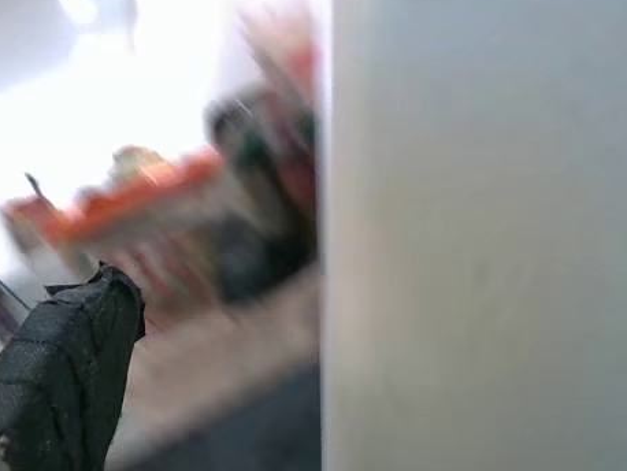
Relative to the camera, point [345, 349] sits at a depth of 7 centimetres.
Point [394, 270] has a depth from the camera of 7 centimetres.
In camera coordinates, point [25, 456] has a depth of 6 centimetres.
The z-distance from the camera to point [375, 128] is 6 centimetres.
